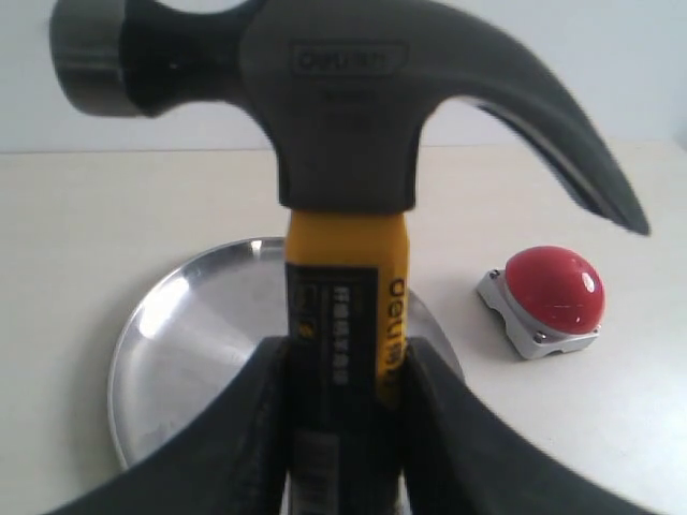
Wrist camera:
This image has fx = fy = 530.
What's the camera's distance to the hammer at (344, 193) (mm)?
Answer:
Around 88 millimetres.
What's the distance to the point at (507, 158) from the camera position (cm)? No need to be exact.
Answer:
Its depth is about 71 centimetres.
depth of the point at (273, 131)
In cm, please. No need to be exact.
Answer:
About 8 centimetres.
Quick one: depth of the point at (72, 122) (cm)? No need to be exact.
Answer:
Depth: 47 centimetres.
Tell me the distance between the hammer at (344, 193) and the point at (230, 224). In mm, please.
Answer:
roughly 412 millimetres
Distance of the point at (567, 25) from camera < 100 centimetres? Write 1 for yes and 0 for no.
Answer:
1
